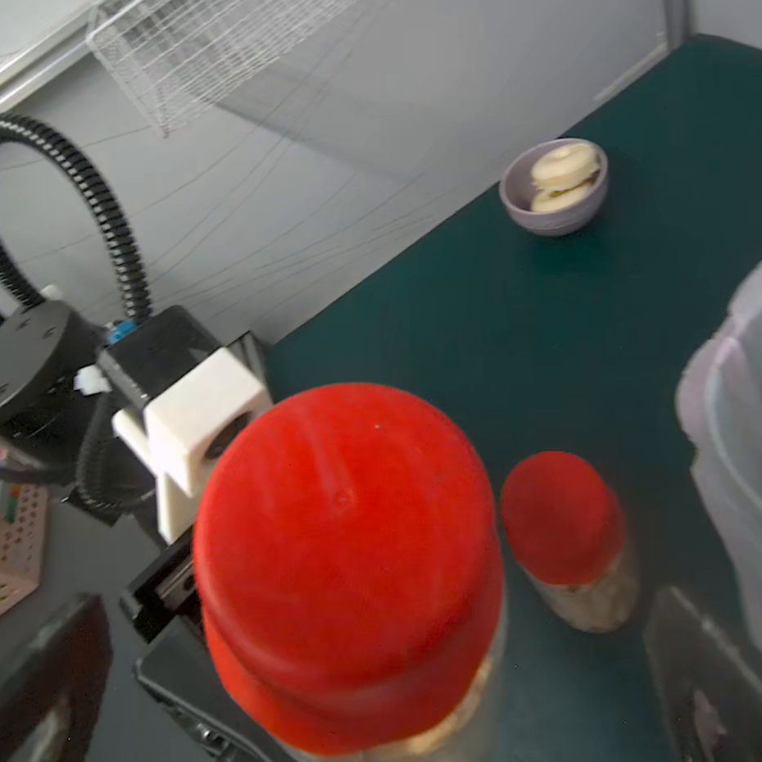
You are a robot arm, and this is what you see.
Input: If the hand sits mid-frame, which side of it, left or right, has less room to spare because of the grey bowl at pixel x=558, y=222?
Output: Right
Input: To move the grey bowl at pixel x=558, y=222 toward the frame edge it is already nearest, should the wrist yaw right or left?
Output: Left
